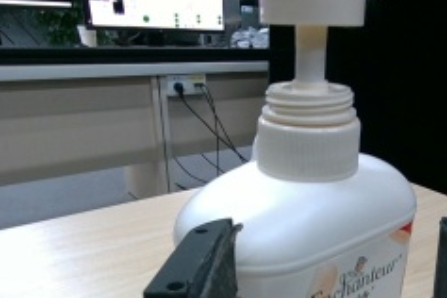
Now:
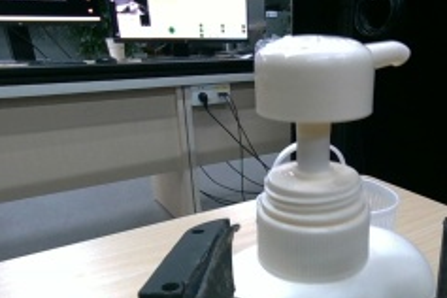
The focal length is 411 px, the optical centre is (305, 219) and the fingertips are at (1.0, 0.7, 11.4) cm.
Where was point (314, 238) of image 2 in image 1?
[311, 138]
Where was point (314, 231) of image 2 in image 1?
[311, 131]
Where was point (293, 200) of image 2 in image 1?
[292, 104]
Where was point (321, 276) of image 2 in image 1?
[317, 176]
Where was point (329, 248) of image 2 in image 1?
[324, 148]
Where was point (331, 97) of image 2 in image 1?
[329, 1]
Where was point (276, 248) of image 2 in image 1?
[276, 149]
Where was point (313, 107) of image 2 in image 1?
[313, 9]
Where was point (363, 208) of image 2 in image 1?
[355, 117]
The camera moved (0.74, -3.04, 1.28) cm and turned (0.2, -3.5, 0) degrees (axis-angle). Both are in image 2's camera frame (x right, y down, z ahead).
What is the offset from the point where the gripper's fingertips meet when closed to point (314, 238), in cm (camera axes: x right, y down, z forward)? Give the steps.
In image 1: (311, 138)
Lens distortion: small
With the camera's turn undone = (311, 138) rotated by (-0.2, 3.5, 0) degrees = (336, 139)
Shift in y = 139 - 238 = -99 px
Pixels from centre = 139 - 219 = -80 px
Depth = (focal length * move down - pixels from centre * move ahead) / shift = (411 * (-3.04) - (-80) * 1.28) / (-99) = (-1249.44 - (-102.4)) / (-99) = -1147.04 / (-99) = 11.6 cm
Right of the camera = (x - centre x) * depth / focal length = (314 - 305) * 11.6 / 411 = 0.3 cm
Down from the camera = (y - centre y) * depth / focal length = (238 - 219) * 11.6 / 411 = 0.5 cm
From the fingertips = (right, down, depth) - fingertips = (0.3, 0.5, 11.6) - (1.0, 0.7, 11.4) = (-0.7, -0.2, 0.2) cm
If I closed now, would that point be between the fingertips? yes
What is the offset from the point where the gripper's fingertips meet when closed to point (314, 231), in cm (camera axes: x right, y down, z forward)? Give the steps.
In image 1: (311, 131)
Lens distortion: small
With the camera's turn undone = (311, 131) rotated by (-0.2, 3.5, 0) degrees = (336, 132)
Shift in y = 132 - 231 = -99 px
Pixels from centre = 132 - 219 = -87 px
Depth = (focal length * move down - pixels from centre * move ahead) / shift = (411 * (-3.04) - (-87) * 1.28) / (-99) = (-1249.44 - (-111.36)) / (-99) = -1138.08 / (-99) = 11.5 cm
Right of the camera = (x - centre x) * depth / focal length = (314 - 305) * 11.5 / 411 = 0.3 cm
Down from the camera = (y - centre y) * depth / focal length = (231 - 219) * 11.5 / 411 = 0.3 cm
From the fingertips = (right, down, depth) - fingertips = (0.3, 0.3, 11.5) - (1.0, 0.7, 11.4) = (-0.7, -0.4, 0.1) cm
If I closed now, would that point be between the fingertips? yes
